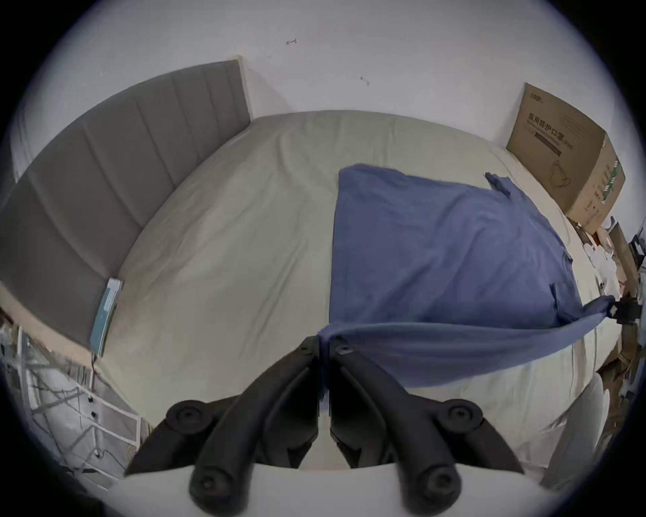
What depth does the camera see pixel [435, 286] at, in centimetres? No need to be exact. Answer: 22 cm
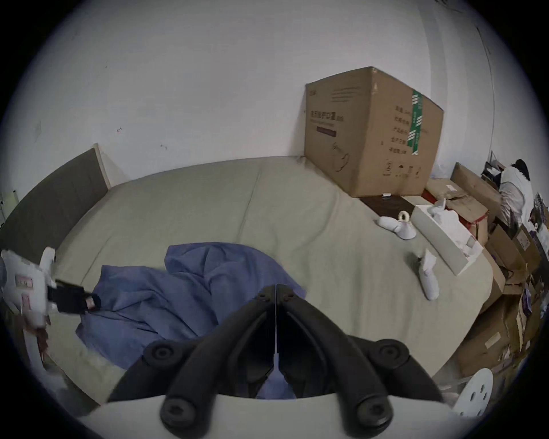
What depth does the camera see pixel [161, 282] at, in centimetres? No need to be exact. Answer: 26 cm
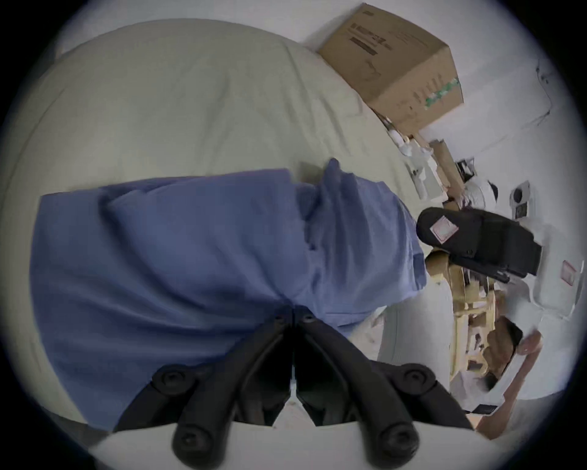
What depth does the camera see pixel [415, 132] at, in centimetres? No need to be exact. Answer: 76 cm
